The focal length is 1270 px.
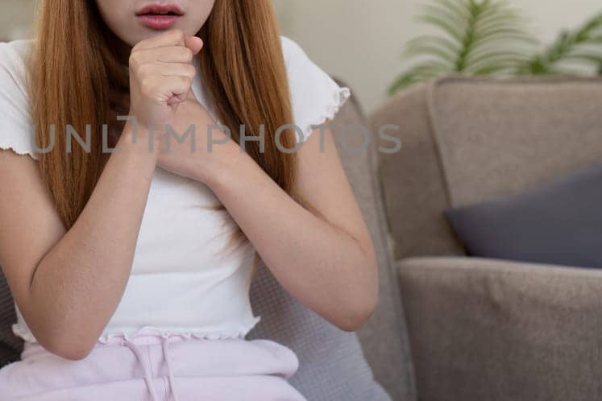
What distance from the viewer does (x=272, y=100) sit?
1.47 meters

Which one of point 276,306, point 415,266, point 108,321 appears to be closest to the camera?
point 108,321

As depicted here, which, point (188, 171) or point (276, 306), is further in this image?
point (276, 306)

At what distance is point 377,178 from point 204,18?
1.89ft

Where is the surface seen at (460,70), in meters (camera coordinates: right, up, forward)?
(0.39, 0.32, 3.14)

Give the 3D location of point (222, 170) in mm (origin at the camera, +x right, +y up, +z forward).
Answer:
(-82, 32, 1338)

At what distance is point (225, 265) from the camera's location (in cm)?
140

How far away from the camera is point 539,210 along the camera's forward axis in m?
1.97

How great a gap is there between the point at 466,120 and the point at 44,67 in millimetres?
915

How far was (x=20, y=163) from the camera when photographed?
1.32 metres

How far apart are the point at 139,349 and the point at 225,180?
0.20 metres

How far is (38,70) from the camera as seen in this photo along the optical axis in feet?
4.48

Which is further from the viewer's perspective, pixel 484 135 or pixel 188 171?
pixel 484 135

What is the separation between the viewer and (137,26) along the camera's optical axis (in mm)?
1352

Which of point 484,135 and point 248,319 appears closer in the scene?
point 248,319

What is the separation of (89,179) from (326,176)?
0.29m

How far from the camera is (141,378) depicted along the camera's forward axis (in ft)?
4.21

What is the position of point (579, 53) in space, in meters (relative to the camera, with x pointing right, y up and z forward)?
(0.66, 0.35, 3.06)

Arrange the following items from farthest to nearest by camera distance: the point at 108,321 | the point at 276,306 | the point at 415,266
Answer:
1. the point at 415,266
2. the point at 276,306
3. the point at 108,321

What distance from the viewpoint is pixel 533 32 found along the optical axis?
3315 millimetres

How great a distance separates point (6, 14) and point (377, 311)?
12.4 ft

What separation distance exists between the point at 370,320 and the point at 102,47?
23.3 inches

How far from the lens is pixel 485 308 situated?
5.81 ft
